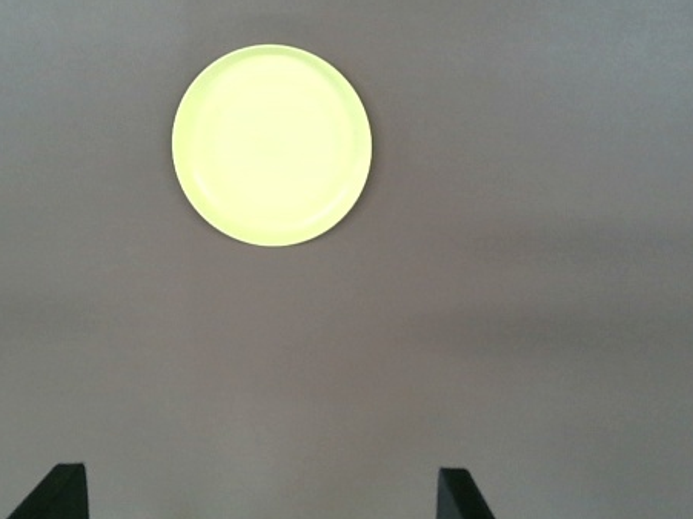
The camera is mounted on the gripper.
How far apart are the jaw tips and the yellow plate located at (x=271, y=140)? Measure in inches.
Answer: That's about 17.3 inches.
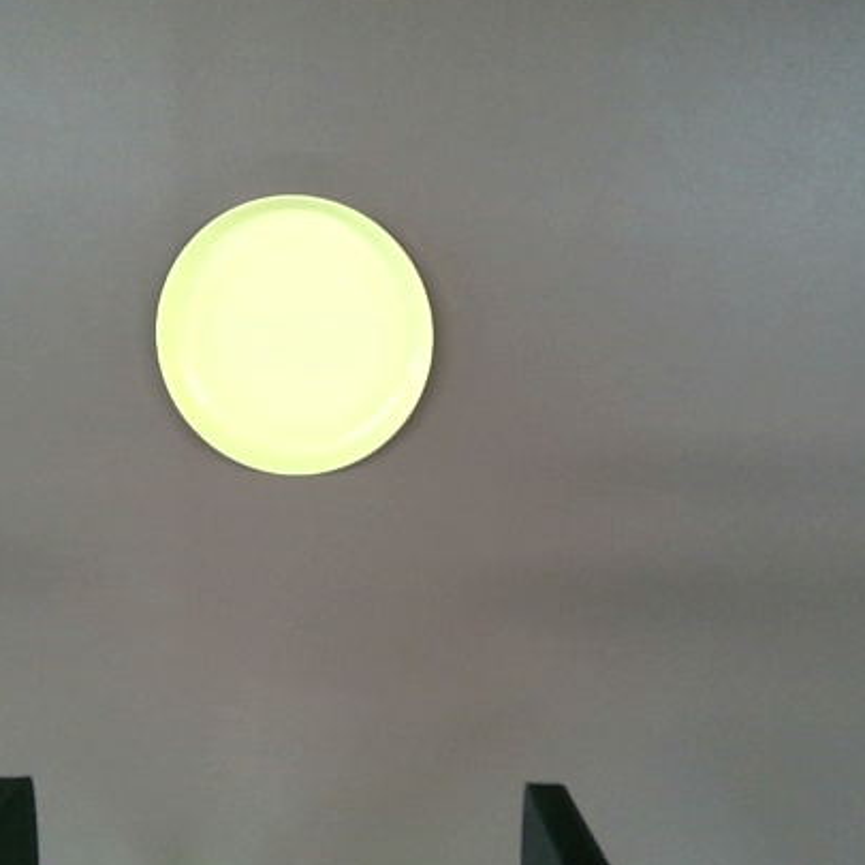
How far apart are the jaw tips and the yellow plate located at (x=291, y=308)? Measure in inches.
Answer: That's about 17.4 inches.
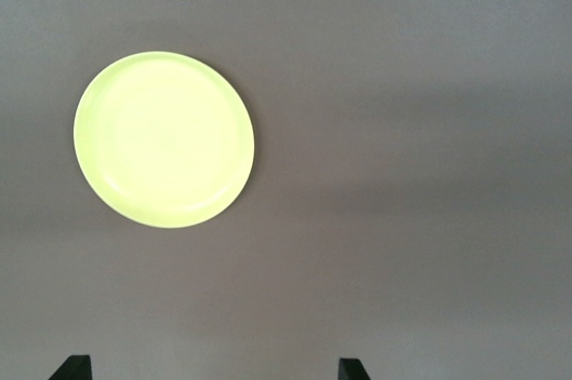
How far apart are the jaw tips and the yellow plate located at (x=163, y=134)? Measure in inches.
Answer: That's about 12.7 inches.
